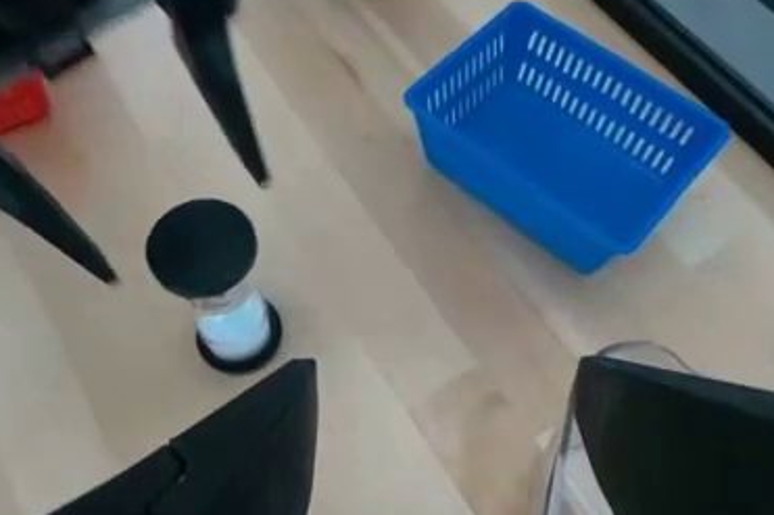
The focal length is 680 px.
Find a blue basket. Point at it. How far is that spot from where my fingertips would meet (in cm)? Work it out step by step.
Where the fingertips would meet: at (458, 390), depth: about 10.9 cm
Blue basket: at (576, 144), depth: about 43.8 cm
Forward = object depth - fingertip depth = 43.8 - 10.9 = 32.9 cm
Right of the fingertips: about 10.9 cm
Down from the fingertips: about -10.3 cm
Straight-line distance = sqrt(forward^2 + right^2 + down^2) = sqrt(32.9^2 + 10.9^2 + (-10.3)^2) = 36.2 cm
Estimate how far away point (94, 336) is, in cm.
37.1
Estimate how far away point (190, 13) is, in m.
0.236
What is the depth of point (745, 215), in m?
0.418
